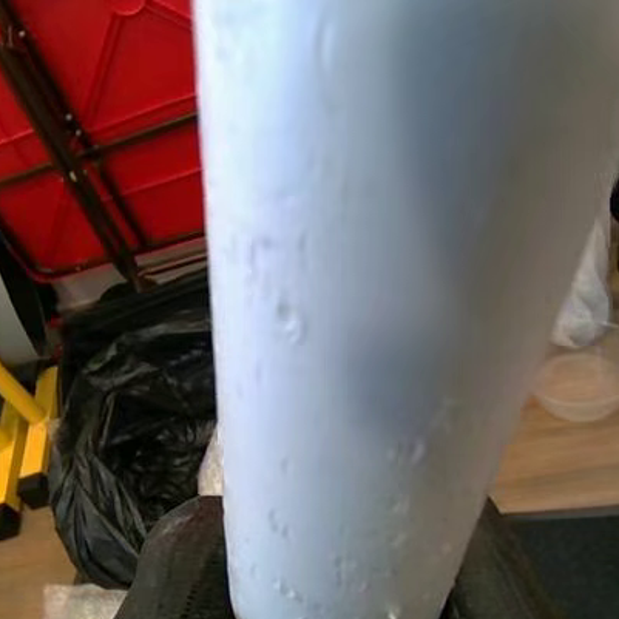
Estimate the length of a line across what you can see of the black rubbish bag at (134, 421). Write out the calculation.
True span ≈ 37.2 cm
Edge pixels: (117, 586), (147, 310)
Span in the image = sqrt((147 - 117)^2 + (586 - 310)^2) = 278 px
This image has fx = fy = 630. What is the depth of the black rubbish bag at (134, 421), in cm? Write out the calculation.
Depth = focal length * true span / span in the image = 630 * 37.2 / 278 = 84.3 cm
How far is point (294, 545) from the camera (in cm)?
6.1
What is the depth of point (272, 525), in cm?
6.1
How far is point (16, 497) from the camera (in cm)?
109.4
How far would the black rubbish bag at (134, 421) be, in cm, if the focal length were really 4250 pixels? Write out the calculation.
Depth = focal length * true span / span in the image = 4250 * 37.2 / 278 = 568.7 cm
